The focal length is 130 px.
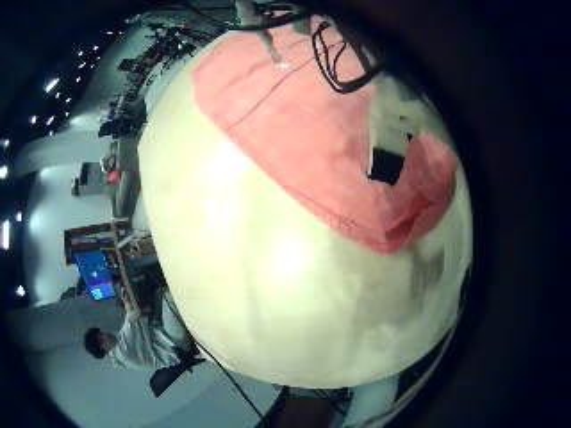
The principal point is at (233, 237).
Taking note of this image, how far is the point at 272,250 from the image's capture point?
13.3cm

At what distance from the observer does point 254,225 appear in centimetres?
14.1

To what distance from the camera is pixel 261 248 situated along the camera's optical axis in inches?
5.51

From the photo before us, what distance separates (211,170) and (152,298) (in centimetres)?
195.6

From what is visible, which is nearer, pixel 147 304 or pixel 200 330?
pixel 200 330

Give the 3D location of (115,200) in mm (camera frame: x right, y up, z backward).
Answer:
(-3547, 1106, -3093)

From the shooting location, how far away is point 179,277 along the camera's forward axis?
0.272m

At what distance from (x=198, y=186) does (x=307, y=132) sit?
0.497 ft

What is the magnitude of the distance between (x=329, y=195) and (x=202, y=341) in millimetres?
381

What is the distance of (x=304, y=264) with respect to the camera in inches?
4.49

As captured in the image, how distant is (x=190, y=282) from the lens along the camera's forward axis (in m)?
0.246

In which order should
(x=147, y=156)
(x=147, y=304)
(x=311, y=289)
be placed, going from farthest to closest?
(x=147, y=304)
(x=147, y=156)
(x=311, y=289)

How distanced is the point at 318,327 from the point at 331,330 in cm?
1.5

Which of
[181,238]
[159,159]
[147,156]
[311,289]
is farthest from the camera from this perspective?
[147,156]

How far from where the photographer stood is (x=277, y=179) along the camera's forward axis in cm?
11.7

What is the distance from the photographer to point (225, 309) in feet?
0.636

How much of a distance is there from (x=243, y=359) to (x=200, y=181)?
31.7 centimetres

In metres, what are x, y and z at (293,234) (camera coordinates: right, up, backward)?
(0.056, 0.003, -0.117)

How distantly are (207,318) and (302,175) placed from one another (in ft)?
0.890

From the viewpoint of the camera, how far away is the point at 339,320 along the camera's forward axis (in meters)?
0.095

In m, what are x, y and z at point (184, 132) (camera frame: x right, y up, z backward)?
(-0.086, 0.186, -0.190)

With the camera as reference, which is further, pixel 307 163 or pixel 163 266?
pixel 163 266

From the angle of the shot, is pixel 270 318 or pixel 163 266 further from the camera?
pixel 163 266
